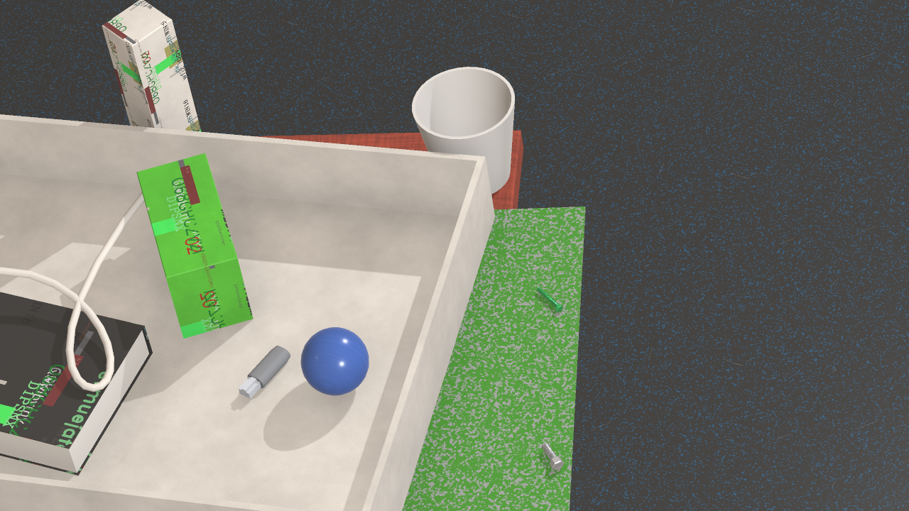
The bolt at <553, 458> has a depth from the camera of 2.30 metres.
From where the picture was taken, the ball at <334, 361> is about 2.34 metres away.
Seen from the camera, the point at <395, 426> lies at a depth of 2.25 metres.
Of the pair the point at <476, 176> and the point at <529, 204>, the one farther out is the point at <529, 204>.
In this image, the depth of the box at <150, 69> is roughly 2.49 metres.
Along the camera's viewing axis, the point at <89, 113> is 3.73 metres out.
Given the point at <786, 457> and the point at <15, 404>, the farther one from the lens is the point at <786, 457>.
